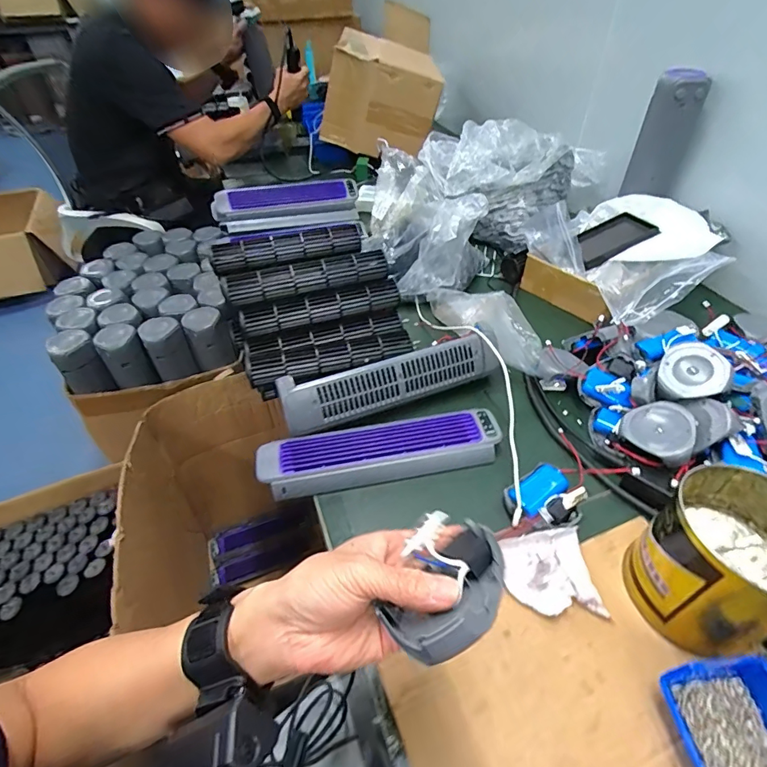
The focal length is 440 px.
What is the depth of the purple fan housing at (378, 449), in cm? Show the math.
Edge pixels: (255, 475), (501, 433)
Actual size ≈ 31.0 cm
Apparent size = √((501 − 255)² + (475 − 433)²) = 250 px
Depth = focal length × actual size / apparent size = 440 × 31.0 / 250 = 54.6 cm
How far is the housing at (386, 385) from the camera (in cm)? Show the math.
Edge pixels: (281, 408), (496, 359)
Actual size ≈ 29.8 cm
Apparent size = √((496 − 281)² + (408 − 359)²) = 221 px
Depth = focal length × actual size / apparent size = 440 × 29.8 / 221 = 59.3 cm
